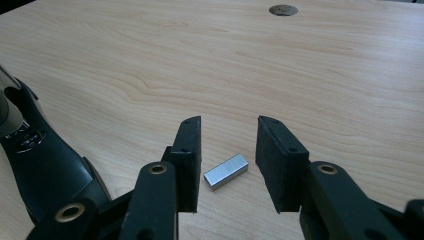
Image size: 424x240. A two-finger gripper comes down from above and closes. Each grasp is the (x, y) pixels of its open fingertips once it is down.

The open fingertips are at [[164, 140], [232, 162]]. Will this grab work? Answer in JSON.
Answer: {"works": false, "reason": "finger_hits_object"}

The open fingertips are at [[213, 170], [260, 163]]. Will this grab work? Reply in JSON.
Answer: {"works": false, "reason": "finger_hits_object"}

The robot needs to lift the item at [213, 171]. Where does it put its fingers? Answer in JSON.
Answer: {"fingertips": [[215, 157], [239, 191]]}

